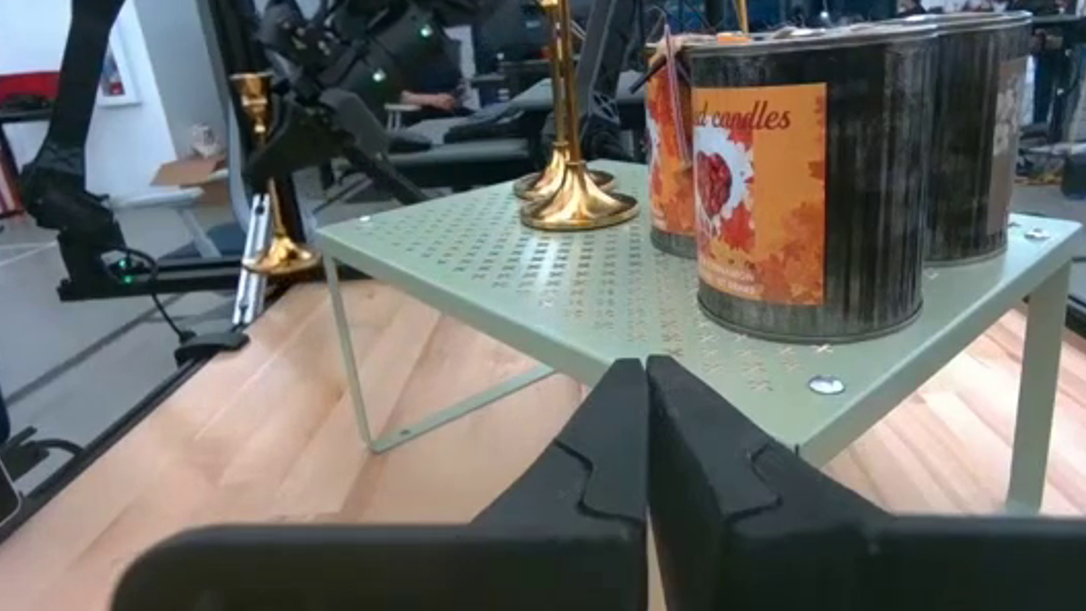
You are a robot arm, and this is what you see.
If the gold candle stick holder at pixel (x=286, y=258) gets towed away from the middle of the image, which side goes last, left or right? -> right
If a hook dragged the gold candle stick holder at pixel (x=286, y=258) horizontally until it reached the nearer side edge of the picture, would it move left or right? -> left
